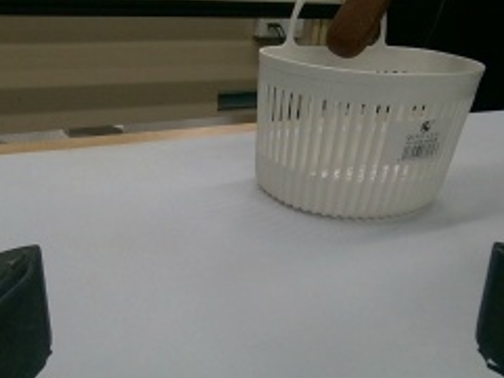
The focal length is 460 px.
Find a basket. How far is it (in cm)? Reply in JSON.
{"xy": [362, 113], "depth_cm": 27.9}
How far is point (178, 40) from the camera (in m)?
1.413
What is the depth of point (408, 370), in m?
0.198
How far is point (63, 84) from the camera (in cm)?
134.8
